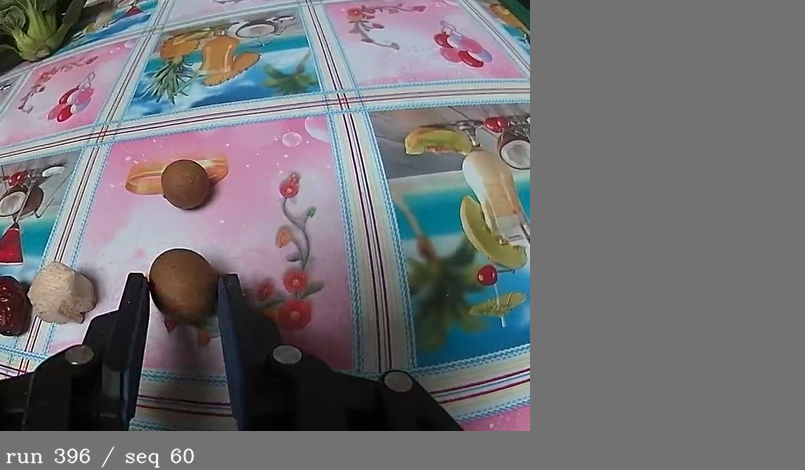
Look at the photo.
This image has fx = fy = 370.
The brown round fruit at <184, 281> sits 5 inches from the camera.
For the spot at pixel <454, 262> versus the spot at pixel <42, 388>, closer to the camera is the spot at pixel <42, 388>.
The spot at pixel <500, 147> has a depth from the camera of 6 inches.
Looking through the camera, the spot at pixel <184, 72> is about 9 inches away.
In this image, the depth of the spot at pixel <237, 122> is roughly 8 inches.
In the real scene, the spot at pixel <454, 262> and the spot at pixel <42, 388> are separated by 6 inches, point to point.
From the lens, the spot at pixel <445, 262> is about 5 inches away.
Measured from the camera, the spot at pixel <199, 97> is 9 inches away.
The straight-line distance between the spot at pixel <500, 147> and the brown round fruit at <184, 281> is 6 inches.
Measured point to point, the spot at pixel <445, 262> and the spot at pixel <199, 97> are 7 inches apart.
